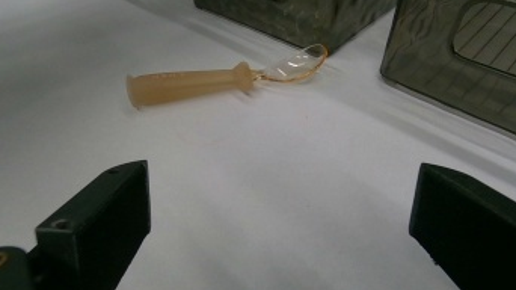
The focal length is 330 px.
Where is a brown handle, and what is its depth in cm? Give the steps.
Position in the image: (154, 88)
Edge pixels: (129, 91), (250, 77)
Apparent span = sqrt((250 - 129)^2 + (91 - 77)^2) = 122 px
True span: about 7.7 cm
Depth = focal length * true span / apparent span = 330 * 7.7 / 122 = 20.8 cm
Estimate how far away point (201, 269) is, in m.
0.14
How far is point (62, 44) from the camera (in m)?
0.28
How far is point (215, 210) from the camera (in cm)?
15.8
